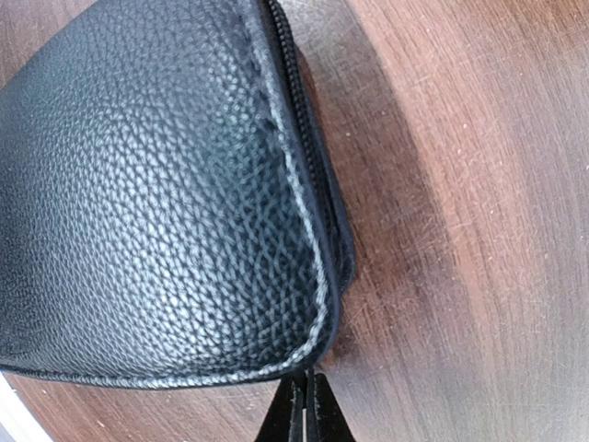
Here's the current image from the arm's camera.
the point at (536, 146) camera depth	7.2cm
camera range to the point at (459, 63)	7.1cm
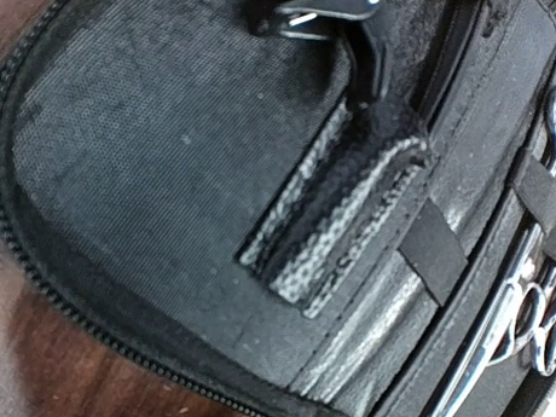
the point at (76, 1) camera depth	6.7cm
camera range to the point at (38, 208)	6.8cm
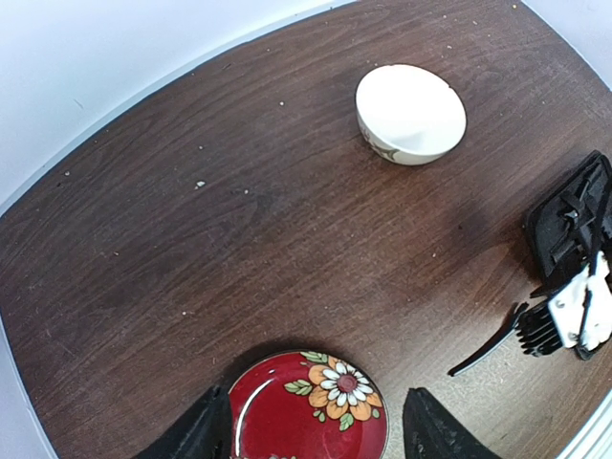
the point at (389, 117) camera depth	34.3cm
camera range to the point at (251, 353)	29.8cm
